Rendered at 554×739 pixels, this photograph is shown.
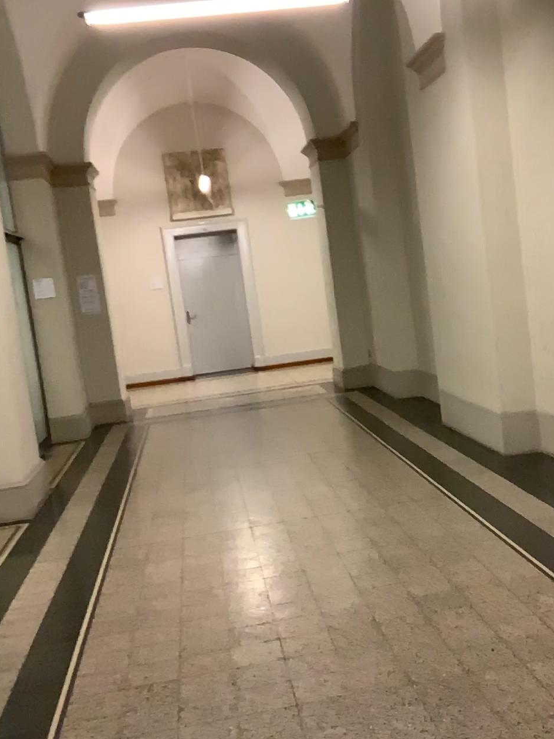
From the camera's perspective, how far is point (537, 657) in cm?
326

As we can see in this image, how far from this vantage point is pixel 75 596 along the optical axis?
4.60 metres

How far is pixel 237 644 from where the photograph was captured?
3765 millimetres

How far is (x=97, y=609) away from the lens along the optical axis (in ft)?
14.4

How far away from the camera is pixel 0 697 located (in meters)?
3.57

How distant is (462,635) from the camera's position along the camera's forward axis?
11.6ft

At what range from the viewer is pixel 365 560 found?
4.61 metres

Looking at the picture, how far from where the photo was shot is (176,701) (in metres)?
3.32
